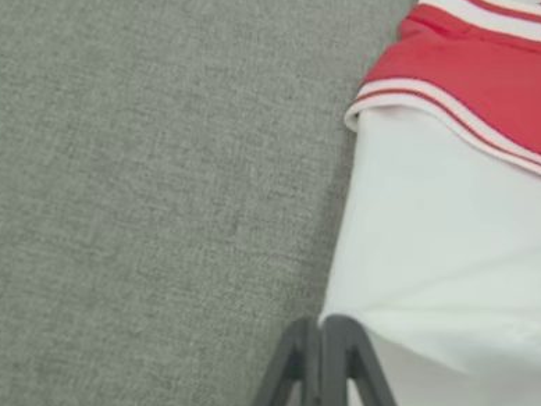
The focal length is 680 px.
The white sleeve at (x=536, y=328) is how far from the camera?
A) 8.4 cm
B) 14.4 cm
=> B
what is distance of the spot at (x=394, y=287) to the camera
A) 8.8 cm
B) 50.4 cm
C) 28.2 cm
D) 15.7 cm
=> D
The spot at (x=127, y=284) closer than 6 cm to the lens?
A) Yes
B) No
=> B
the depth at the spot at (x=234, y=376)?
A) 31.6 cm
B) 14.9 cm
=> B
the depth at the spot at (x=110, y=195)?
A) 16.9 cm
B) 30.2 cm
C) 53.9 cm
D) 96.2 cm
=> A
